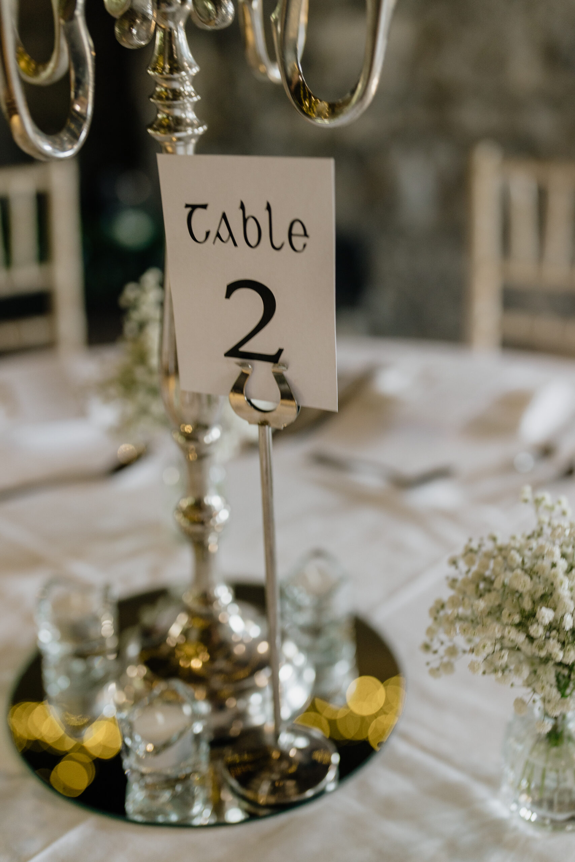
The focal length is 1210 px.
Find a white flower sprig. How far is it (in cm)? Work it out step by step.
Position in the image: (138, 359)
Opposite edges: (133, 435), (147, 270)
Apparent size = √((147 - 133)² + (435 - 270)²) = 166 px
Real size ≈ 13.3 cm
Depth = focal length · real size / apparent size = 1210 · 13.3 / 166 = 96.9 cm
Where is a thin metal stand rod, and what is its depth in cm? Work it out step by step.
Position in the image: (270, 570)
Opposite edges: (263, 425), (278, 735)
Apparent size = √((278 - 263)² + (735 - 425)²) = 310 px
Real size ≈ 16.6 cm
Depth = focal length · real size / apparent size = 1210 · 16.6 / 310 = 64.8 cm
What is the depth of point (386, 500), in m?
1.014
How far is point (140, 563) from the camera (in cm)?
93.6
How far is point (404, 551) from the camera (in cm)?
92.7
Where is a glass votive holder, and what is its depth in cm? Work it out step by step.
Position in the image: (77, 652)
Opposite edges: (72, 579), (81, 738)
Apparent size = √((81 - 72)² + (738 - 579)²) = 159 px
Real size ≈ 10.1 cm
Depth = focal length · real size / apparent size = 1210 · 10.1 / 159 = 76.9 cm
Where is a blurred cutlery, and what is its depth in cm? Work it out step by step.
Position in the image: (380, 469)
Opposite edges: (311, 459), (452, 474)
Apparent size = √((452 - 311)² + (474 - 459)²) = 142 px
Real size ≈ 12.5 cm
Depth = focal length · real size / apparent size = 1210 · 12.5 / 142 = 106.5 cm
